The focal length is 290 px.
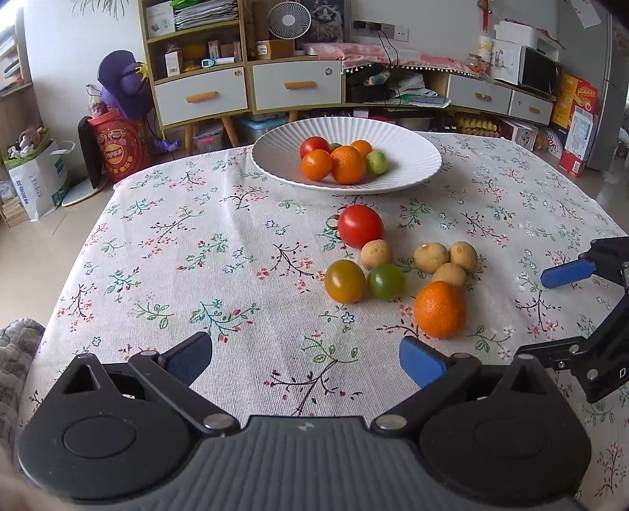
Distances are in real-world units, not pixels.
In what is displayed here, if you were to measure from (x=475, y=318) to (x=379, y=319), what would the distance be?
0.072 meters

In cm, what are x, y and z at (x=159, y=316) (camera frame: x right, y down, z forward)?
(-10.6, 3.4, 19.2)

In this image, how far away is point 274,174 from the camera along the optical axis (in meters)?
0.256

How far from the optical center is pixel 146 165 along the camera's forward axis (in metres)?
1.116

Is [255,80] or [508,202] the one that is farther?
[255,80]

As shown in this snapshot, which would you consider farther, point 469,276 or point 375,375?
point 469,276

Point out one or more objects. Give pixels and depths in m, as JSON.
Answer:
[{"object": "green tomato", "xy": [386, 280], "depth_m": 0.187}, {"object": "white ribbed bowl", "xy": [417, 157], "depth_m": 0.294}, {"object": "red tomato", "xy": [360, 225], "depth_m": 0.218}, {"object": "yellow tomato", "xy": [345, 280], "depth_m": 0.186}, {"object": "floral tablecloth", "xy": [197, 252], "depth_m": 0.243}]

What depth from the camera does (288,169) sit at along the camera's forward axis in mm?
294

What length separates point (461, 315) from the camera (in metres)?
0.159

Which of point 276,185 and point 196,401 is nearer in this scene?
point 196,401

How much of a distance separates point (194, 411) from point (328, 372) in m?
0.112

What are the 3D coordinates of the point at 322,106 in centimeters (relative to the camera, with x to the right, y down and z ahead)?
(7.1, -66.7, 106.9)

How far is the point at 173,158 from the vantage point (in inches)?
43.95

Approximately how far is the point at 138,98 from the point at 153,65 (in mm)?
161

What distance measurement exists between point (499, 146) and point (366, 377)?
524mm

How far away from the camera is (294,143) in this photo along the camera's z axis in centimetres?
33.8

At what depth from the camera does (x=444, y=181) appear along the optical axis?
0.326 m

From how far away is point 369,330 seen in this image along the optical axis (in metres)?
0.183
